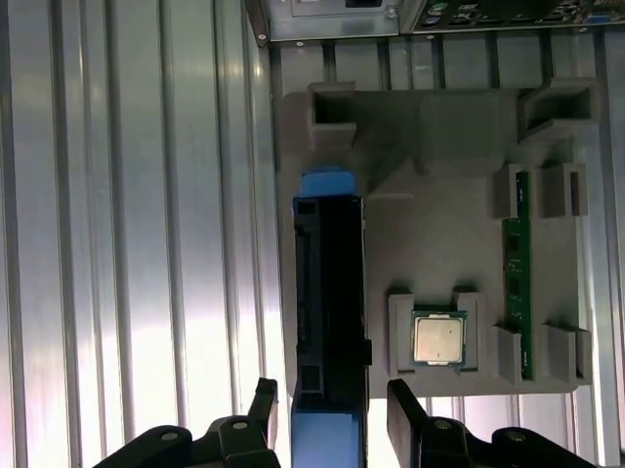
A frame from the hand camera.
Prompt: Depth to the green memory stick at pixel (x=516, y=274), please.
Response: 25.7 centimetres

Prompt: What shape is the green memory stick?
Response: Long, thin and straight

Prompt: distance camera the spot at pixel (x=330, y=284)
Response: 12.2 centimetres

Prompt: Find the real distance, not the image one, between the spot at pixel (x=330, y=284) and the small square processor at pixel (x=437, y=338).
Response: 16.5 centimetres

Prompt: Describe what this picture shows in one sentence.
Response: A black robot gripper is over a ridged metal surface with a grey holder containing computer parts, including a processor, a green memory stick and a long black part with blue ends.

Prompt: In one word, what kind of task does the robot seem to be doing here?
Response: Assembly

